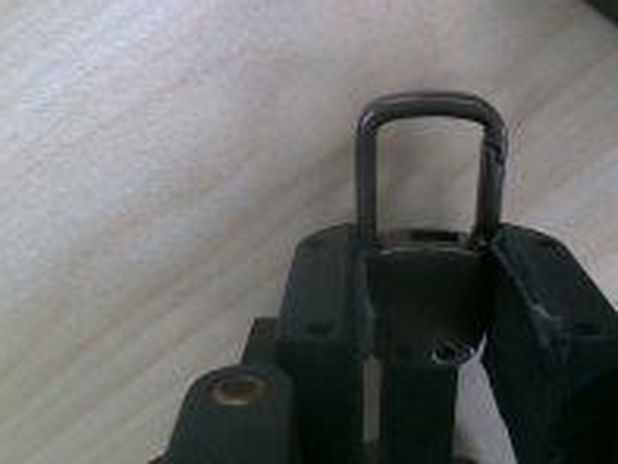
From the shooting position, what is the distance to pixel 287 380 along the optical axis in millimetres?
70

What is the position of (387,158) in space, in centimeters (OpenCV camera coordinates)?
(1.4, -1.3, 11.7)

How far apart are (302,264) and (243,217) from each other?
3.5 cm

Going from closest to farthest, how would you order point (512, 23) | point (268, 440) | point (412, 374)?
point (268, 440), point (412, 374), point (512, 23)

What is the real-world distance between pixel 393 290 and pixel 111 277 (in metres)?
0.054

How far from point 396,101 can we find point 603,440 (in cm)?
4.7

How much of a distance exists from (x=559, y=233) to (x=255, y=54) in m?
0.062

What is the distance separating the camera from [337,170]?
11.7cm

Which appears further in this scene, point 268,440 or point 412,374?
point 412,374

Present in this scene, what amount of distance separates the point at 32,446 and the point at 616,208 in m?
0.115

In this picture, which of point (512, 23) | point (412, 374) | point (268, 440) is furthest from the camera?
point (512, 23)

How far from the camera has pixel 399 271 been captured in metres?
0.089

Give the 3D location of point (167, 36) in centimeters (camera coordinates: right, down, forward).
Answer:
(-2.2, -3.1, 11.1)

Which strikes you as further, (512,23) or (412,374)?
(512,23)

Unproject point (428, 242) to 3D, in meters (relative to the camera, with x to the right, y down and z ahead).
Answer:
(0.016, 0.001, 0.090)

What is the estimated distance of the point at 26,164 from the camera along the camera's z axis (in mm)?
115

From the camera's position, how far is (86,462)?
0.420 ft

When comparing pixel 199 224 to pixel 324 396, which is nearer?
pixel 324 396

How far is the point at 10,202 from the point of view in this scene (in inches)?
4.59

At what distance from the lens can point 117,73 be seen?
0.112 metres

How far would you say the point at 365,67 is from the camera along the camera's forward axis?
0.371ft

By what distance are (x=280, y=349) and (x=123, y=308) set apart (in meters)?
0.057

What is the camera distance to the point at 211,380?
0.235 ft
